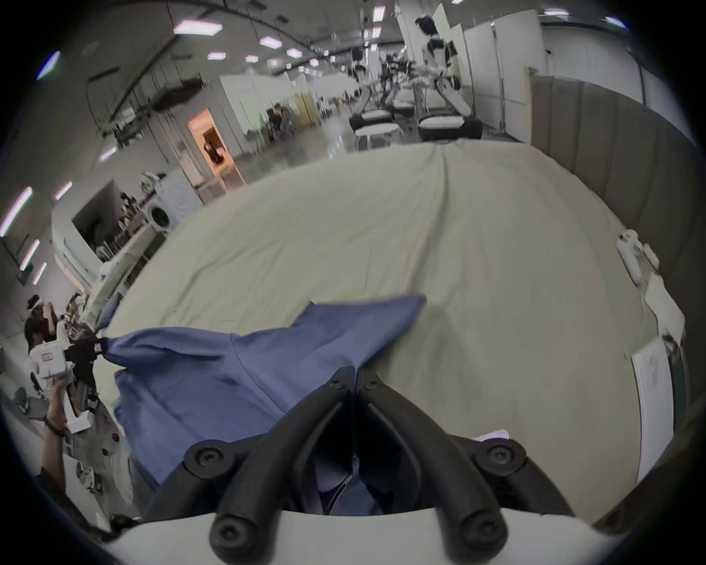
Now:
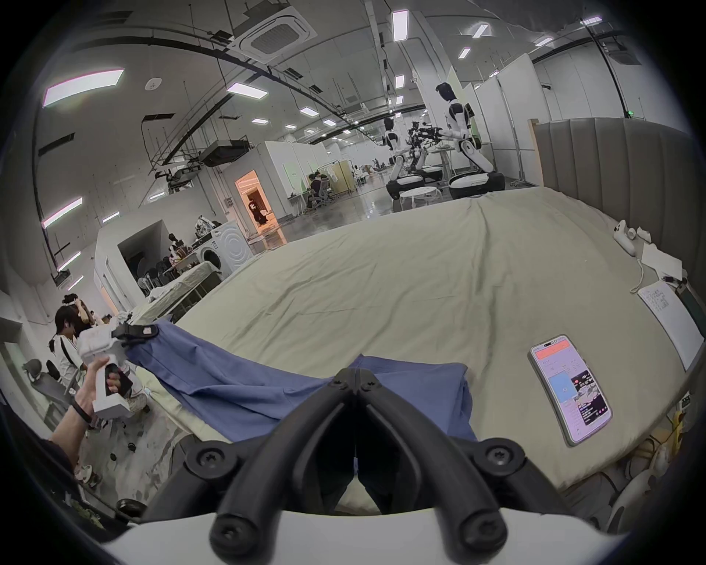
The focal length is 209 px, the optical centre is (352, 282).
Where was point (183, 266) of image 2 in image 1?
[133, 228]
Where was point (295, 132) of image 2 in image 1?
[256, 63]
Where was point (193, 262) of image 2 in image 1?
[142, 222]
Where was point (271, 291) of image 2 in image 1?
[184, 273]
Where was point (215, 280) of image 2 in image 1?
[160, 242]
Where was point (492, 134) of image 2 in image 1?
[475, 78]
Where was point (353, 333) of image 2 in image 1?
hidden
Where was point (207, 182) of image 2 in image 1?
[158, 129]
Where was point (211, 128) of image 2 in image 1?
[160, 71]
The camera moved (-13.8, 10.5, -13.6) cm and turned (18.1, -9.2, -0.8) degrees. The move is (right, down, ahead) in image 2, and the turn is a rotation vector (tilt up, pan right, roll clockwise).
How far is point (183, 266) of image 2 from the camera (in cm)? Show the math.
Same point in image 1: (133, 228)
Lens distortion: too large to triangulate
Depth by eye ~ 270.3 cm
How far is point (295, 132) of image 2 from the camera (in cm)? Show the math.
Same point in image 1: (256, 63)
Lens distortion: too large to triangulate
Depth by eye ~ 685.2 cm
